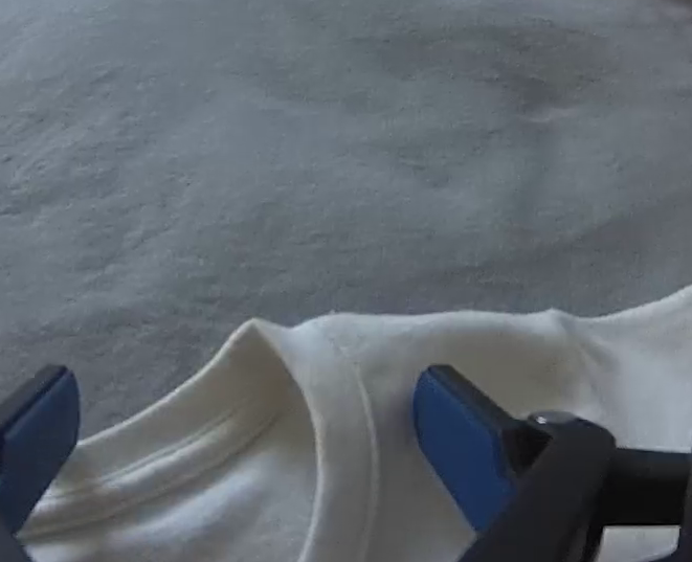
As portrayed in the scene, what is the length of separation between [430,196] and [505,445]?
5.36 inches

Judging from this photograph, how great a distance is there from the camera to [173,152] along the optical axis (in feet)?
0.778

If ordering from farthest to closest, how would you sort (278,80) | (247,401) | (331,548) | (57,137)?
(278,80), (57,137), (247,401), (331,548)

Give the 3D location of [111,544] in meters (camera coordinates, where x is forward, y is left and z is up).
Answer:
(0.139, 0.043, -0.051)

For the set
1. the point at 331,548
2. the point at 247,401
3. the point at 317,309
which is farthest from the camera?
the point at 317,309

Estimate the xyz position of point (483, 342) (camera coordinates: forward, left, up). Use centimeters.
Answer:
(17.3, -3.1, -1.4)

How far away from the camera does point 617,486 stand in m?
0.097

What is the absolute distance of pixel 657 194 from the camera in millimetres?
253

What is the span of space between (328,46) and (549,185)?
10.7 cm

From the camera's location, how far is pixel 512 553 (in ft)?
0.244

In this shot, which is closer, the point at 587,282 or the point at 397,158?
the point at 587,282

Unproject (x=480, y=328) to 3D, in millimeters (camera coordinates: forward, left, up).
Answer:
(175, -30, -11)

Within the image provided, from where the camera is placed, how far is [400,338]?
0.170 m

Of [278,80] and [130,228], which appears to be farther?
[278,80]

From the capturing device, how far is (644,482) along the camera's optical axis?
9.7 cm

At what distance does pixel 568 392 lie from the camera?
17.2 cm

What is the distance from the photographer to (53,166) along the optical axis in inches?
8.89

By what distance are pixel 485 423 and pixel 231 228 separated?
0.115 metres

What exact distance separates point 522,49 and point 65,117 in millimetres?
187

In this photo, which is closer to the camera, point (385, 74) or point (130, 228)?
point (130, 228)

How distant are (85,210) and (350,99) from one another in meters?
0.106

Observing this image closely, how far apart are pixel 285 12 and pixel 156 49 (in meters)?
0.061

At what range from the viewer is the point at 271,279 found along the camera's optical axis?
20.4 cm
